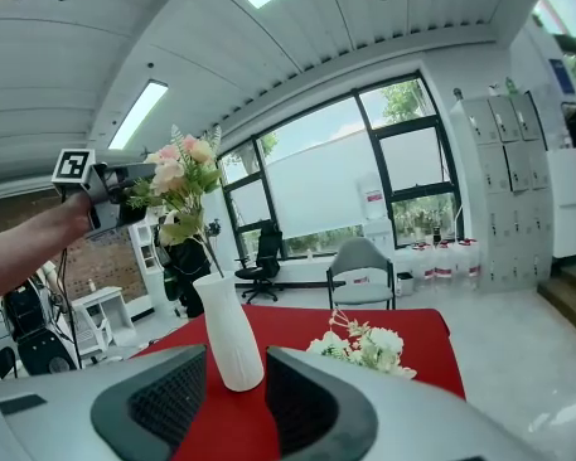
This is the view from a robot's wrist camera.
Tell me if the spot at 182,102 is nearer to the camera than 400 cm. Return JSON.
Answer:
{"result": true}
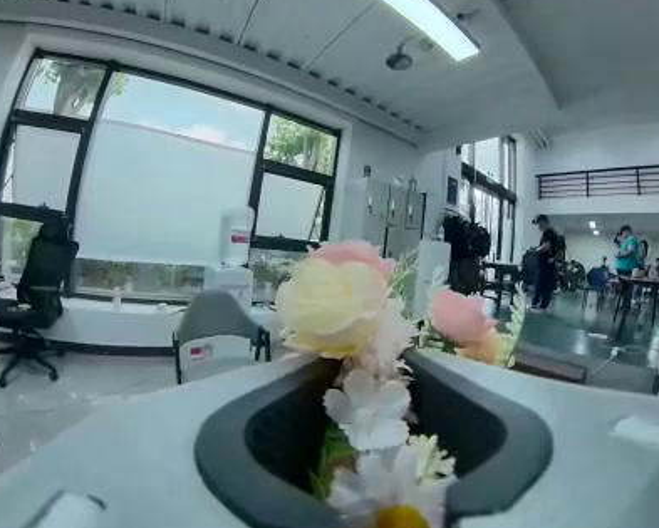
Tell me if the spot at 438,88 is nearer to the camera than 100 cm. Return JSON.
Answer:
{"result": false}
